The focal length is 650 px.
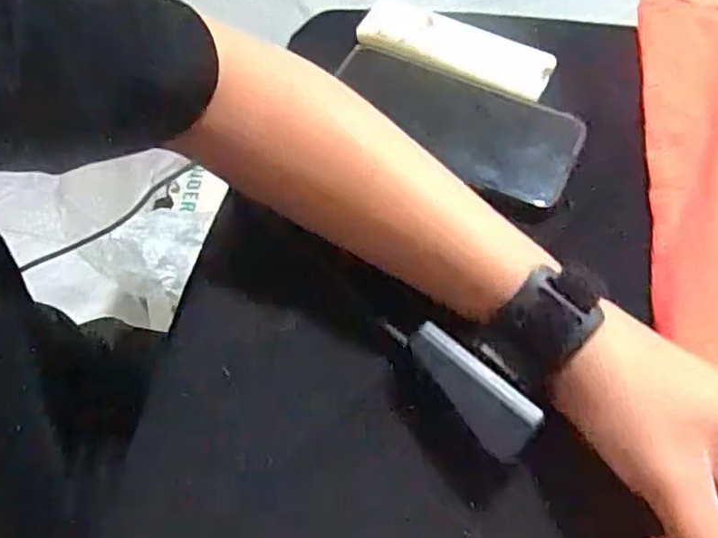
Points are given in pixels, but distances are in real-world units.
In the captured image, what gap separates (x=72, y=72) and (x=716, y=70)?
406 mm

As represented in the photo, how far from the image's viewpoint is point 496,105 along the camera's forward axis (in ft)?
1.43

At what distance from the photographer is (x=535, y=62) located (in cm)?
43.4

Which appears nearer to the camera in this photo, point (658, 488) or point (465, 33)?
point (658, 488)

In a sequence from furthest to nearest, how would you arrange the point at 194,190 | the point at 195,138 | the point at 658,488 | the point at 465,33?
the point at 194,190 > the point at 465,33 > the point at 195,138 > the point at 658,488

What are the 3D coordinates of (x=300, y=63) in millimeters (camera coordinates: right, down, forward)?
(-32, -109, 333)

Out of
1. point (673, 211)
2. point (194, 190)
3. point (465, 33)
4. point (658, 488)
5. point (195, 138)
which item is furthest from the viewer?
point (194, 190)

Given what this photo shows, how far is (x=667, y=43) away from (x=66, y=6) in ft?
1.28

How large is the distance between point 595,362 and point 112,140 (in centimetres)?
25.0

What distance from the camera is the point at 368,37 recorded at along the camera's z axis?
0.44 metres

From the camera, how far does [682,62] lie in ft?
1.45

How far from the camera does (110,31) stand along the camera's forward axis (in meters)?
0.27

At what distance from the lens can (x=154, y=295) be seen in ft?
2.12

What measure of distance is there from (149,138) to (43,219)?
28.7 cm

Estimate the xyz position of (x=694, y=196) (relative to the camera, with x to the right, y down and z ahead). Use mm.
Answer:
(201, -46, 405)

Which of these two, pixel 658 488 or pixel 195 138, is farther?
pixel 195 138

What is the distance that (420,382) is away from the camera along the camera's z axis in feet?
1.17

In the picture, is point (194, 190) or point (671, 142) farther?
point (194, 190)

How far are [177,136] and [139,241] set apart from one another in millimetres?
334

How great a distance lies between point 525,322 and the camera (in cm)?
30.7

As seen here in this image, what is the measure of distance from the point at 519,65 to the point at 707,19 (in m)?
0.14

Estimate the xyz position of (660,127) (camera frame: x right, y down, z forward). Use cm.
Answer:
(19.0, -9.2, 41.8)

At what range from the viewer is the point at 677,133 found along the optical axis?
1.376 ft
